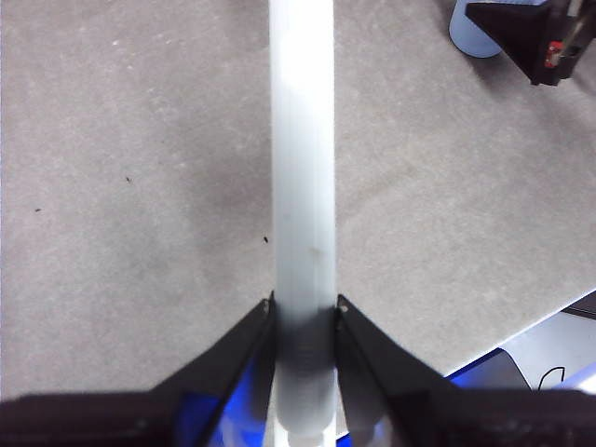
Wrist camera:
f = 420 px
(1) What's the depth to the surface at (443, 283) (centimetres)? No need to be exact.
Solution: 34cm
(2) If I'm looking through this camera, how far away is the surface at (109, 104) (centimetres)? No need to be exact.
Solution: 37cm
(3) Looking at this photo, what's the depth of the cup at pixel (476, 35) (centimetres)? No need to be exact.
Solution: 38cm
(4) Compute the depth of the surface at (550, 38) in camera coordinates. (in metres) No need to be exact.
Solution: 0.31m
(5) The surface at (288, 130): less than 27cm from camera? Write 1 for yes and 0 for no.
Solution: 1
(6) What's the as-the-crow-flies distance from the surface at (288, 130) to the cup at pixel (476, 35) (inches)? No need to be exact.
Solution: 14in
